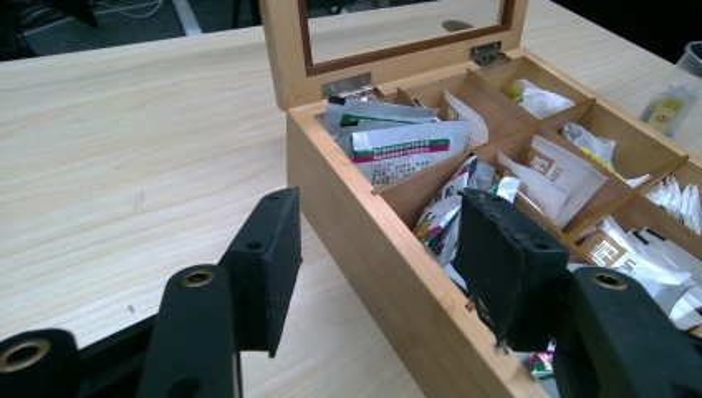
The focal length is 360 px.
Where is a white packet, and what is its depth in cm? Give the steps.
Position in the image: (573, 176)
Edge pixels: (529, 155), (583, 203)
Size in pixels = √((583 − 529)² + (203 − 155)²) = 72 px
Real size ≈ 4.6 cm
Depth = focal length × real size / size in pixels = 360 × 4.6 / 72 = 23.0 cm
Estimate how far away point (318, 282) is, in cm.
22.8
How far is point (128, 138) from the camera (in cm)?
28.8
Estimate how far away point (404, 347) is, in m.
0.19
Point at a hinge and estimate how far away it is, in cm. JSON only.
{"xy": [351, 87], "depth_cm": 23.7}
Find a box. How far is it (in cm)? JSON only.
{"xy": [469, 60], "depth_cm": 28.5}
